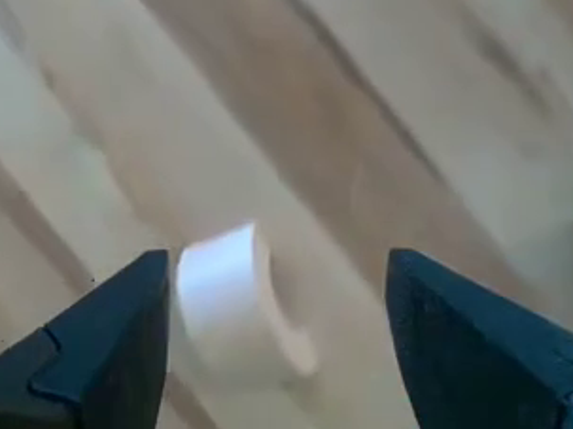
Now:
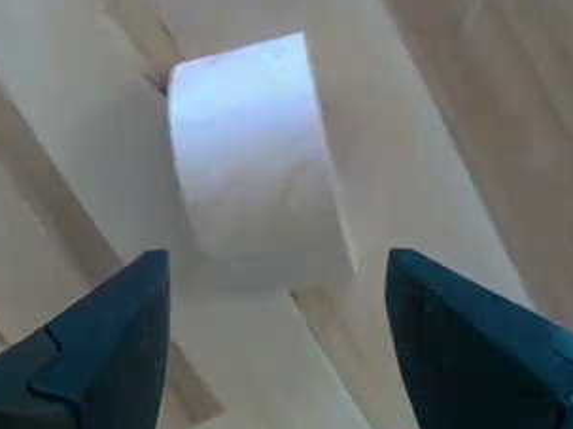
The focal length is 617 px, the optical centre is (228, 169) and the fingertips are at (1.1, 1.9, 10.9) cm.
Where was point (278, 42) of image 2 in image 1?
[240, 228]
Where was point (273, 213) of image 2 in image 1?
[240, 337]
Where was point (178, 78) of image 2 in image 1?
[182, 259]
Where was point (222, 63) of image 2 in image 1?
[209, 243]
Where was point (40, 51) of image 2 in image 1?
[104, 244]
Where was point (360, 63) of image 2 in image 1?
[293, 234]
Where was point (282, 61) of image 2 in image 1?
[242, 239]
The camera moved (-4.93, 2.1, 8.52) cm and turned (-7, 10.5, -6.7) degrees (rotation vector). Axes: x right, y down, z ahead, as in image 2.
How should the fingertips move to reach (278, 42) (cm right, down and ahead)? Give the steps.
Match in image 1: (240, 228)
Lens distortion: small
Corrected for the turn = (240, 228) rotated by (7, -10.5, 6.7) degrees = (124, 147)
Disparity in x = 124 - 278 = -154 px
Pixels from centre = 124 - 228 = -104 px
Depth = (focal length * move right - pixels from centre * move ahead) / disparity = (617 * (-4.93) - (-104) * 8.52) / (-154) = (-3041.81 - (-886.08)) / (-154) = -2155.73 / (-154) = 14.0 cm
Right of the camera = (x - centre x) * depth / focal length = (278 - 228) * 14.0 / 617 = 1.1 cm
Down from the camera = (y - centre y) * depth / focal length = (42 - 169) * 14.0 / 617 = -2.9 cm
Offset = (right, down, depth) - fingertips = (1.1, -2.9, 14.0) - (1.1, 1.9, 10.9) = (0.0, -4.8, 3.1) cm
Between the fingers? no
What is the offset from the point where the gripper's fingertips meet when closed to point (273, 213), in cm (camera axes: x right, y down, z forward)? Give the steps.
Match in image 1: (240, 337)
Lens distortion: small
Corrected for the turn = (240, 337) rotated by (7, -10.5, 6.7) degrees = (112, 254)
Disparity in x = 112 - 273 = -161 px
Pixels from centre = 112 - 228 = -116 px
Depth = (focal length * move right - pixels from centre * move ahead) / disparity = (617 * (-4.93) - (-116) * 8.52) / (-161) = (-3041.81 - (-988.32)) / (-161) = -2053.49 / (-161) = 12.8 cm
Right of the camera = (x - centre x) * depth / focal length = (273 - 228) * 12.8 / 617 = 0.9 cm
Down from the camera = (y - centre y) * depth / focal length = (213 - 169) * 12.8 / 617 = 0.9 cm
Offset = (right, down, depth) - fingertips = (0.9, 0.9, 12.8) - (1.1, 1.9, 10.9) = (-0.2, -1.0, 1.9) cm
Between the fingers? no
